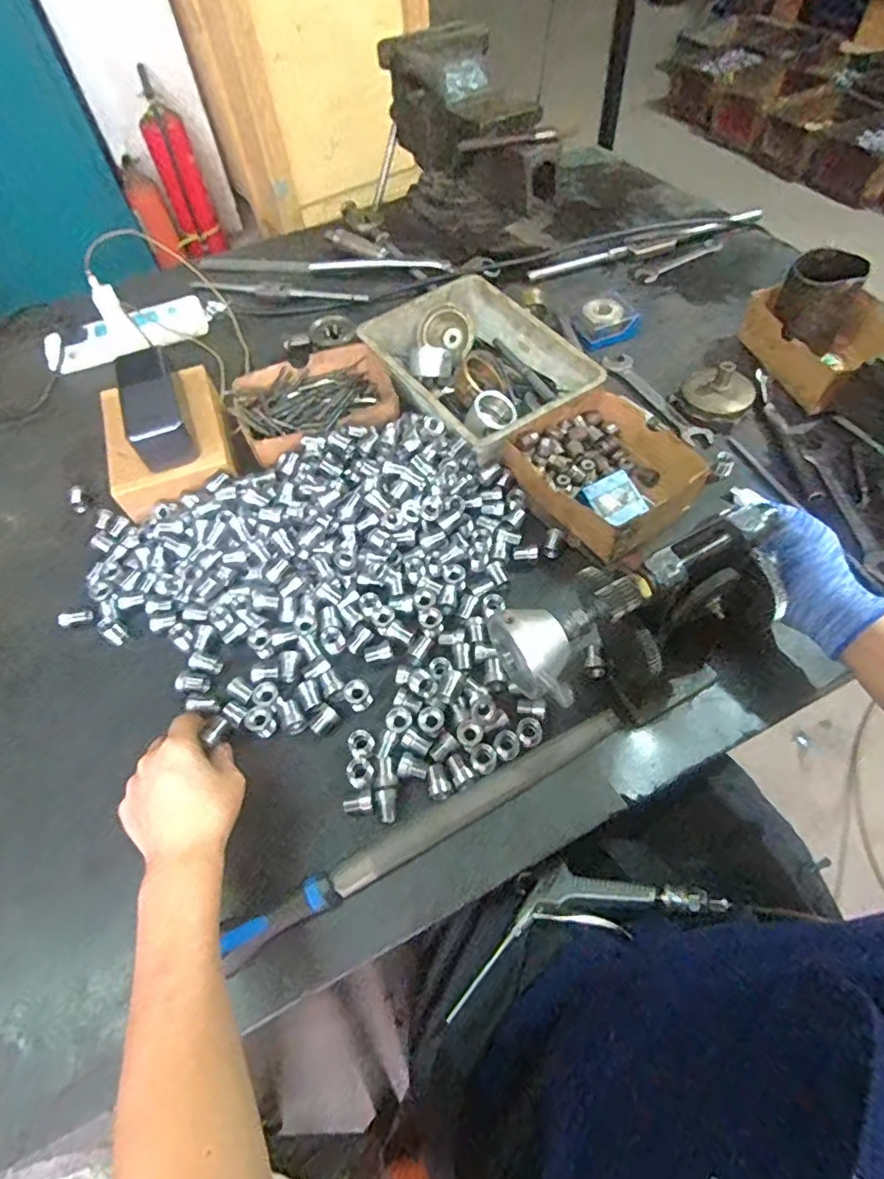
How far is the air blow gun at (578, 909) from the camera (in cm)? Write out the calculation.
Edge pixels: (445, 1018), (730, 904)
True span ≈ 27.3 cm
Span in pixels = sqrt((730 - 445)^2 + (1018 - 904)^2) = 307 px
Focal length ≈ 580 px
Distance from the camera = focal length * true span / span in pixels = 580 * 27.3 / 307 = 51.6 cm
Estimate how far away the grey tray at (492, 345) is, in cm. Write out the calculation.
Edge pixels: (359, 328), (605, 380)
True span ≈ 28.9 cm
Span in pixels = sqrt((605 - 359)^2 + (380 - 328)^2) = 251 px
Distance from the camera = focal length * true span / span in pixels = 580 * 28.9 / 251 = 66.8 cm
